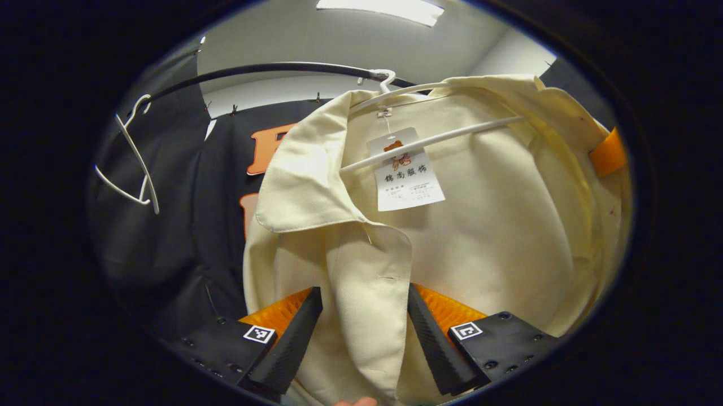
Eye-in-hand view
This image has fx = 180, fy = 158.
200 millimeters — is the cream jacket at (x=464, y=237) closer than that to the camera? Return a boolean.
True
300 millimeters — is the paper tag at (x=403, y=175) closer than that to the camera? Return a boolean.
True
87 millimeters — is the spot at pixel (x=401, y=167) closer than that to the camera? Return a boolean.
False
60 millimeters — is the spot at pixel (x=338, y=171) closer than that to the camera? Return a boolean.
False
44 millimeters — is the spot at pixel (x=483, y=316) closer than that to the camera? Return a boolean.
False
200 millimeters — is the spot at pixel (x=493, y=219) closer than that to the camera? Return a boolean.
True
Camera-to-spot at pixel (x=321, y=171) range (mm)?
127 millimeters
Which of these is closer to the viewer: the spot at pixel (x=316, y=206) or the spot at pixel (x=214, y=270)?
The spot at pixel (x=316, y=206)
